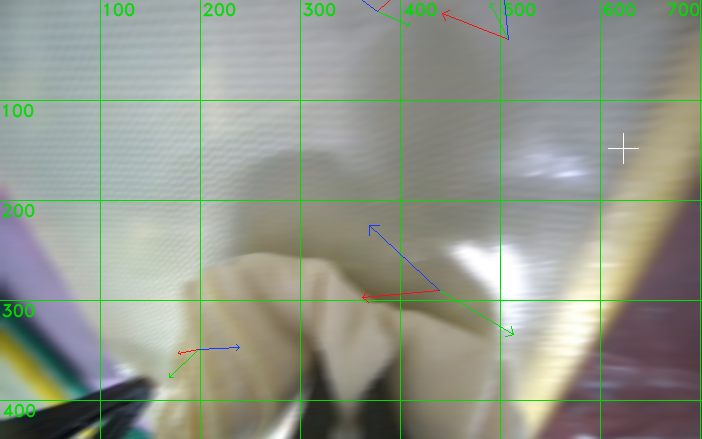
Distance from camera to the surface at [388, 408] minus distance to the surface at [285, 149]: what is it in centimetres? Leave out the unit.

-2.1

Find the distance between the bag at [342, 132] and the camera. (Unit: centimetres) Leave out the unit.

7.9

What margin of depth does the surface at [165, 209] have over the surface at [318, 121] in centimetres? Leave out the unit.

2.7

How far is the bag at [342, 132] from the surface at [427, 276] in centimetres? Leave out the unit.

5.9

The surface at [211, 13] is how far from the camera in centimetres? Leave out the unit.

7.2

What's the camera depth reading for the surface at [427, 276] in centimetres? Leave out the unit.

9.6

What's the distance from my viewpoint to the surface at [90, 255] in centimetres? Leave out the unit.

12.9

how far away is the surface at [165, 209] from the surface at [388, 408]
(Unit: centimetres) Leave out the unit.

10.9

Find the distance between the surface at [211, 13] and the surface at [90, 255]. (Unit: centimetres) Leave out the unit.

13.4

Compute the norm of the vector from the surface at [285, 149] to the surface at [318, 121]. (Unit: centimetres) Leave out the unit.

1.5

